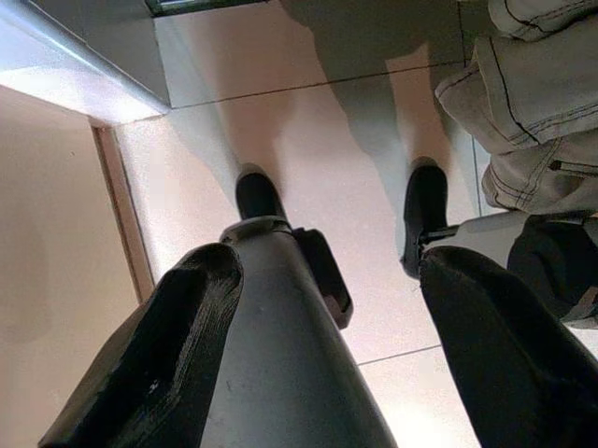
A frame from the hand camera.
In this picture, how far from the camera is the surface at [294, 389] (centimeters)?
11.4 cm
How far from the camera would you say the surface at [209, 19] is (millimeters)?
560 mm
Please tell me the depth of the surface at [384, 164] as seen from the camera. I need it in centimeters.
63.2 cm
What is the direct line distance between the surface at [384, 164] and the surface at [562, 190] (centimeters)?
36.3 cm
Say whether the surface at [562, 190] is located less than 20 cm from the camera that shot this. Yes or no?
no
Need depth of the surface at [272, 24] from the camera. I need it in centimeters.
57.0 cm
